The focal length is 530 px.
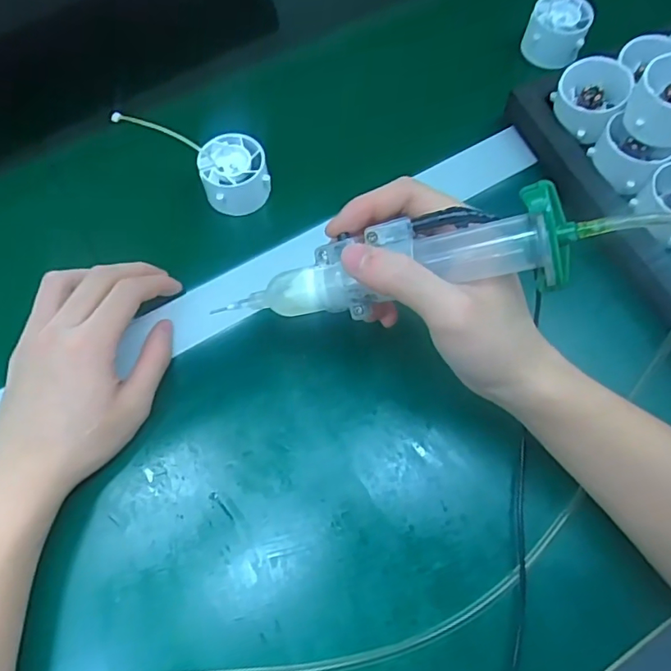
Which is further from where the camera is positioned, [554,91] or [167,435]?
[554,91]

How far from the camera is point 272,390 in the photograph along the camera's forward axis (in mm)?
362

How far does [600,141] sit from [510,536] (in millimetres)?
291

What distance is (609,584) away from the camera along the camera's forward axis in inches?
12.50

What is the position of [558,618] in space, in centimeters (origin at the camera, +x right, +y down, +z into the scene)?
(13.2, 16.7, 31.4)

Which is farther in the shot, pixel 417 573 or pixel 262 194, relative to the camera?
pixel 262 194

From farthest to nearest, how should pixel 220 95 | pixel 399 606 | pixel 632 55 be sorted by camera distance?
pixel 220 95 → pixel 632 55 → pixel 399 606

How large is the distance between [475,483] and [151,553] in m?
0.204

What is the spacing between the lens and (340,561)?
1.062 ft

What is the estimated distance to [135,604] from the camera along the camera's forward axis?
31.1cm

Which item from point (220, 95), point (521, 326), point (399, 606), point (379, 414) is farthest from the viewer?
point (220, 95)

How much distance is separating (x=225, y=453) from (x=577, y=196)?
1.050ft

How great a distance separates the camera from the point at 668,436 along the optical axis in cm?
28.7

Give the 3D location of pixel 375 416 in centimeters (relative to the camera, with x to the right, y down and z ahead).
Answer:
(2.7, 5.4, 35.7)

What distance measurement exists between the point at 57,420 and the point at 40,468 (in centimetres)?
2.7

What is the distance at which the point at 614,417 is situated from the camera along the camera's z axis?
292 mm

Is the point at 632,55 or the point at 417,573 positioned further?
the point at 632,55

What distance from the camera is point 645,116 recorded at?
358mm

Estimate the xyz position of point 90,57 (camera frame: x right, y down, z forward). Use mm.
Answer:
(-227, -258, 491)

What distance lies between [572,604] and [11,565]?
0.318 metres

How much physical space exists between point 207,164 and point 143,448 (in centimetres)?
20.9

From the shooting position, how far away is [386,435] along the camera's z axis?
0.352m

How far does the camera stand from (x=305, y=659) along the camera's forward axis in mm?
305
